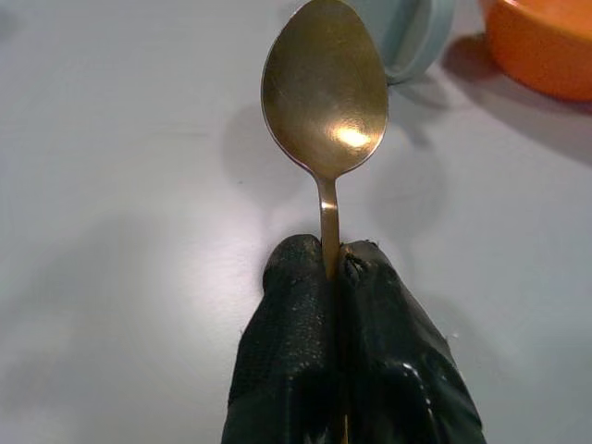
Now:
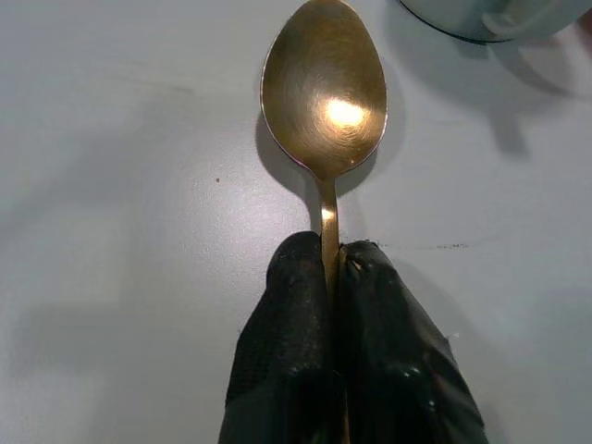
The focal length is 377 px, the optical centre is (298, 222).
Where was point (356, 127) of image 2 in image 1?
moved
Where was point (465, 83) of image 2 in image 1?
hidden
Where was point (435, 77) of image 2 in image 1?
hidden
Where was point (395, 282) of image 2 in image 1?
on the gripper
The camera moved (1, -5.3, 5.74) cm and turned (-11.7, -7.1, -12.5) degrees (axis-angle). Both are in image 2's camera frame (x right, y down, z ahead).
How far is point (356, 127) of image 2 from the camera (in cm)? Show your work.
Same point in image 1: it moved, so can't triangulate
Estimated depth ≈ 11.4 cm
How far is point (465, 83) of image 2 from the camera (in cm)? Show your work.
Same point in image 1: hidden, so can't triangulate
Estimated depth ≈ 15.1 cm
